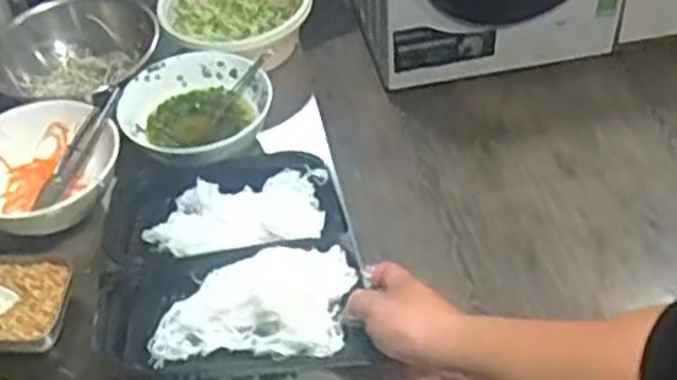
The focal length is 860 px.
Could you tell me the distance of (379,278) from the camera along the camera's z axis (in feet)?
2.41

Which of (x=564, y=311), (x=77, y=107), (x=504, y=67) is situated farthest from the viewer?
(x=504, y=67)

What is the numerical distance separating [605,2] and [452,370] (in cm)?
196.0

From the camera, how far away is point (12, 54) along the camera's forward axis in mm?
1076

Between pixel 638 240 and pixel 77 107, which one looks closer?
pixel 77 107

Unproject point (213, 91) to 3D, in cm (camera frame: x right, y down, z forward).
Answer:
(-15.2, -12.0, 104.2)

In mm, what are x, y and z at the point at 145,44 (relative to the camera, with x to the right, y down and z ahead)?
(-250, -189, 1099)

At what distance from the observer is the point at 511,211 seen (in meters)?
2.05

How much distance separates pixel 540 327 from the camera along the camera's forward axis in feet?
1.83

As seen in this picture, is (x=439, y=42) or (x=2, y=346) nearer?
(x=2, y=346)

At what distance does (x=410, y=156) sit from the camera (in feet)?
7.18

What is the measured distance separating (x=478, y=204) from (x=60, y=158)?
4.202ft

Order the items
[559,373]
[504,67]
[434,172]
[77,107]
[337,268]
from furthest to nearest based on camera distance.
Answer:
[504,67]
[434,172]
[77,107]
[337,268]
[559,373]

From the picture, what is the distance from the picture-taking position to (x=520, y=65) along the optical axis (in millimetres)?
2400

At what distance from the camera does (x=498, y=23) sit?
7.588 ft

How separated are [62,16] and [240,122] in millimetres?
291

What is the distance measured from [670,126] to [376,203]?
826 mm

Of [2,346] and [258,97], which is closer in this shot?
[2,346]

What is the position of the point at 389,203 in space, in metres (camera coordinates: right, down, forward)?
(0.118, 0.030, 2.020)

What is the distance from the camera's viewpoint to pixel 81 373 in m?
0.81

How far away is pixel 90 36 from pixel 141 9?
0.255ft

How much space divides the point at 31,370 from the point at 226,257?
0.23 m

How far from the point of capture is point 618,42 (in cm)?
246.1
